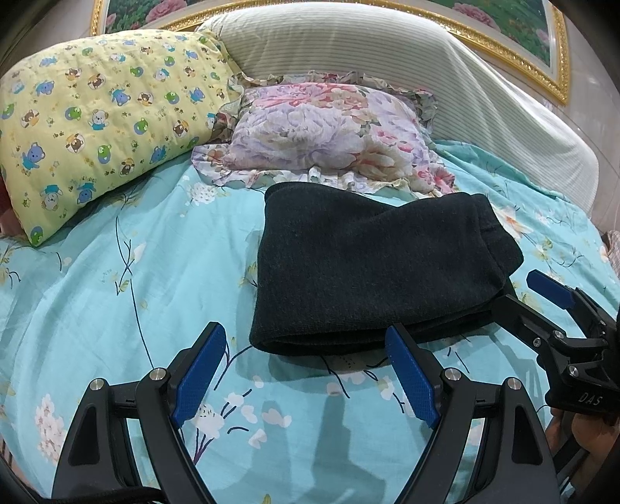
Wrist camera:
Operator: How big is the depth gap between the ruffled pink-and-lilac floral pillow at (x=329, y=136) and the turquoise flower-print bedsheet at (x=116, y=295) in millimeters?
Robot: 168
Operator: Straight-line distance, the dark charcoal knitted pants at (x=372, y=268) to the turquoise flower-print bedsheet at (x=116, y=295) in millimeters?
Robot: 227
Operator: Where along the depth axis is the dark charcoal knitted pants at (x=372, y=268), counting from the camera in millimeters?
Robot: 160
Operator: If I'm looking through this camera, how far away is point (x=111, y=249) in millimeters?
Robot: 210
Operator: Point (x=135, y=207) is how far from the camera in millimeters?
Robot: 264
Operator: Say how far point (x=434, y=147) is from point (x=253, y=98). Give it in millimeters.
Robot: 391
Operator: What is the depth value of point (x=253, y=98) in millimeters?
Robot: 382
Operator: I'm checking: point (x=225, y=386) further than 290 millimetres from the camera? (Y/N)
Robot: N
